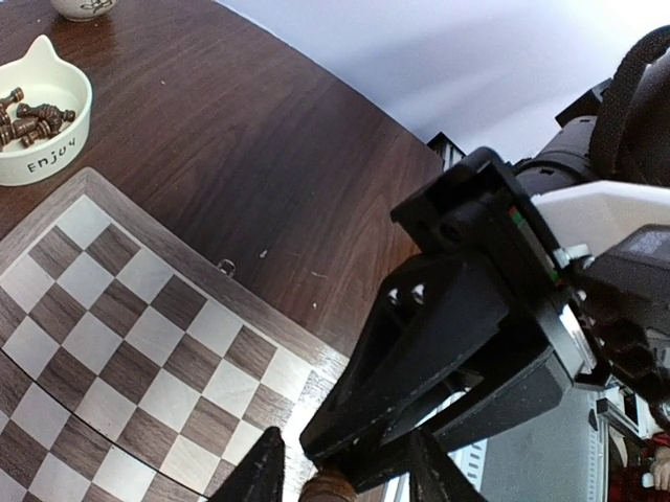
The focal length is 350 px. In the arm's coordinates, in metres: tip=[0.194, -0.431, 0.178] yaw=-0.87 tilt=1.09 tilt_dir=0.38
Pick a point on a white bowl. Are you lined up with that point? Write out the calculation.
White bowl: pixel (49, 157)
Spot straight below the gripper: (346, 444)
Error right in the picture ≈ -0.190 m
Error up in the picture ≈ 0.170 m
Picture right, in the arm's axes = (cos(yaw), sin(yaw)) = (cos(-0.87), sin(-0.87)) = (0.645, -0.764)
Picture up, in the arm's axes = (-sin(yaw), cos(yaw)) = (0.764, 0.645)
Move = error right × picture right + error up × picture up = -0.190 × (0.645, -0.764) + 0.170 × (0.764, 0.645) = (0.007, 0.255) m
Target = tip + move = (0.194, -0.431) + (0.007, 0.255) = (0.201, -0.176) m
Length of the move = √(0.007² + 0.255²) = 0.255 m
Lined up (within 0.02 m)? 0.255 ≥ 0.02, so no
